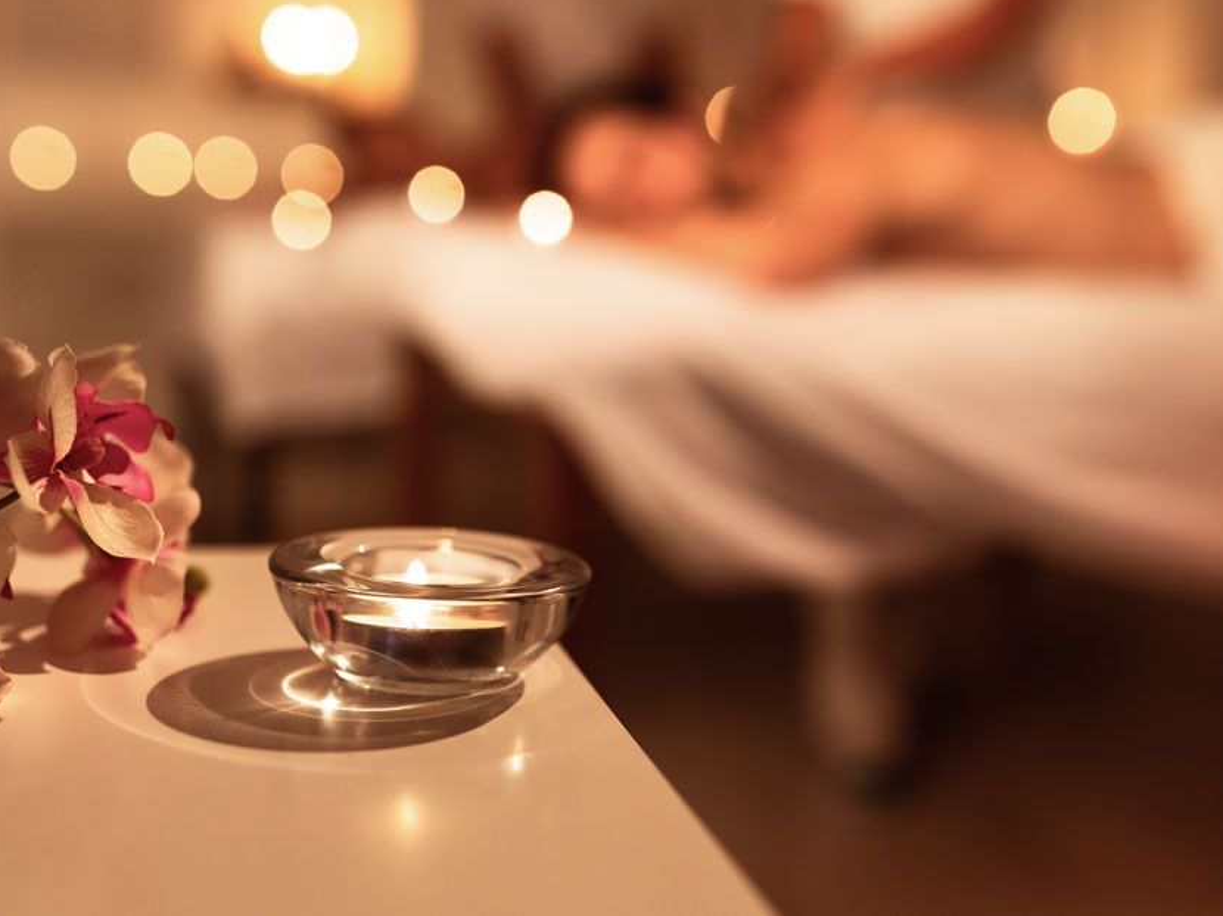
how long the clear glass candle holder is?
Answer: around 0.085 m
